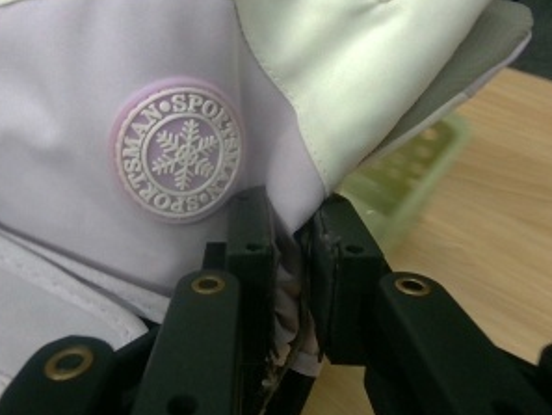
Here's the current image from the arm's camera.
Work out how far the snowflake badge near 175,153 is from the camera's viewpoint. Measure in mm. About 85 millimeters.
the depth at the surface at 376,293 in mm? It's roughly 74 millimeters from the lens.
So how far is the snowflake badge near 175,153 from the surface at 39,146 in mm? I'd say 28 millimeters.
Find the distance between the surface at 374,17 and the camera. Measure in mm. Roughly 87 millimeters from the viewpoint.
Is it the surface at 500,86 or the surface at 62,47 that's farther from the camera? The surface at 500,86 lies farther out.
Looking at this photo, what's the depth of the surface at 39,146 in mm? It's about 81 millimeters away.
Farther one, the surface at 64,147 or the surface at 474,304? The surface at 474,304 is further away.
